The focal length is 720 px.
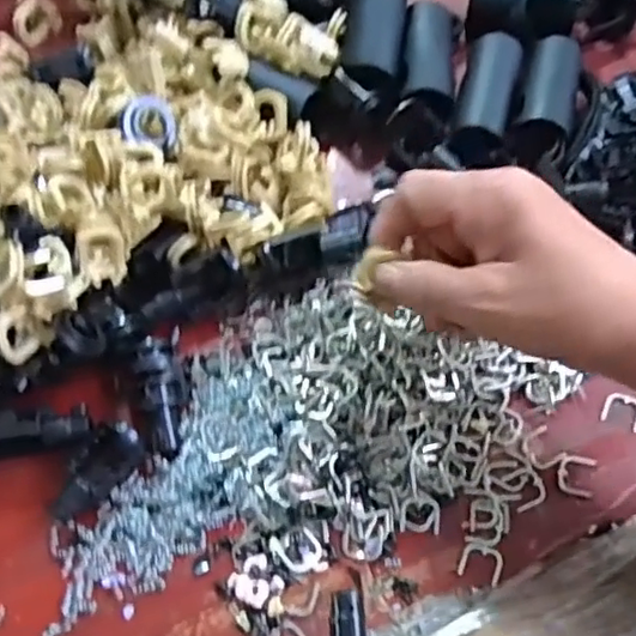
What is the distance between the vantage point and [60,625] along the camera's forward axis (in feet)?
1.01

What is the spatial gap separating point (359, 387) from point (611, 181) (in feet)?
0.54

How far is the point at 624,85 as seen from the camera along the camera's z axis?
431mm

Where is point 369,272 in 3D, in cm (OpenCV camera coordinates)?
(2.1, -1.5, 29.7)

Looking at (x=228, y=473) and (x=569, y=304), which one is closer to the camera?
(x=569, y=304)

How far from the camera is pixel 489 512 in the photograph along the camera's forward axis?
0.32m

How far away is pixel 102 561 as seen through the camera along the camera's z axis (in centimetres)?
31.9

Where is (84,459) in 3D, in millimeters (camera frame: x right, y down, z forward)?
(-109, 68, 330)

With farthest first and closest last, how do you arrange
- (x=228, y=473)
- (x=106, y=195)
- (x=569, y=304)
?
(x=106, y=195) > (x=228, y=473) > (x=569, y=304)

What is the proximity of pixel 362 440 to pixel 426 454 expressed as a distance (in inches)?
1.27

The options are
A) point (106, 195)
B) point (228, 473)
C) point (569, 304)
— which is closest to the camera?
point (569, 304)

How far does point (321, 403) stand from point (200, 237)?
0.10 metres

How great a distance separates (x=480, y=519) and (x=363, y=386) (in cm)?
8.4

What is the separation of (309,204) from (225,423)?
12.2 cm

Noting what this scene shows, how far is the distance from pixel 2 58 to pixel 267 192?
0.576 feet

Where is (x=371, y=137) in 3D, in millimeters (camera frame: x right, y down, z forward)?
(30, -93, 415)

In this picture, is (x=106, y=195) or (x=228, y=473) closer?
(x=228, y=473)

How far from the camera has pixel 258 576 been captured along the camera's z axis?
1.025ft

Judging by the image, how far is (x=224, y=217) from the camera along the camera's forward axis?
0.39 meters

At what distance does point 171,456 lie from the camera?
1.103 ft

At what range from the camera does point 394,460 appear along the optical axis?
1.088ft

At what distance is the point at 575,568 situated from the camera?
304mm
